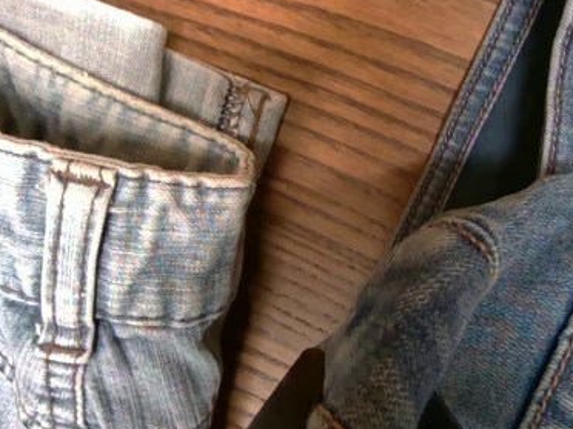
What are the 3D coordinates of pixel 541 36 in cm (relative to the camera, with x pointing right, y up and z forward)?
(6.9, 4.9, 12.5)

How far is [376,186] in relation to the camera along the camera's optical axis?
5.94 inches

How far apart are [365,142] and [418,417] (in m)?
0.098

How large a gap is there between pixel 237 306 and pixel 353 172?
59mm

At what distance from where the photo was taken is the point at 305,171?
15.7 cm

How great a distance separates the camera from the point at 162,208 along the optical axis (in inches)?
4.66

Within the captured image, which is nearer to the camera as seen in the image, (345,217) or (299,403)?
(299,403)

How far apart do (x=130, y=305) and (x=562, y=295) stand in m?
0.106

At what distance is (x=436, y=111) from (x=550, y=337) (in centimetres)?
7.0

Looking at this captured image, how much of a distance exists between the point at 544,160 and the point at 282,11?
8.9cm

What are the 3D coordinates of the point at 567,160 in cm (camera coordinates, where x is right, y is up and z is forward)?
(7.4, 1.4, 12.2)

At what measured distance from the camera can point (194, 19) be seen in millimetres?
162

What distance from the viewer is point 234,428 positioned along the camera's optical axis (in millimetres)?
176

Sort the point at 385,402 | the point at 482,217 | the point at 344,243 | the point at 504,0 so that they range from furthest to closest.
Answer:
the point at 344,243
the point at 504,0
the point at 482,217
the point at 385,402

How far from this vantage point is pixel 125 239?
0.392 feet

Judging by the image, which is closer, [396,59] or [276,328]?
[396,59]

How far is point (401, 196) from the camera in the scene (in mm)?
149

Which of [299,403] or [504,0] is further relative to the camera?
[504,0]

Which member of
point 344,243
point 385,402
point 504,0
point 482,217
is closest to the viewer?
point 385,402

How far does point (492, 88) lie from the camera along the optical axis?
135 mm

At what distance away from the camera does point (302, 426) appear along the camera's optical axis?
66 millimetres

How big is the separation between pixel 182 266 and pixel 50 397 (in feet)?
0.168

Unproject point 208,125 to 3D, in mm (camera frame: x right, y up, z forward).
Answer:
(-22, 26, 150)
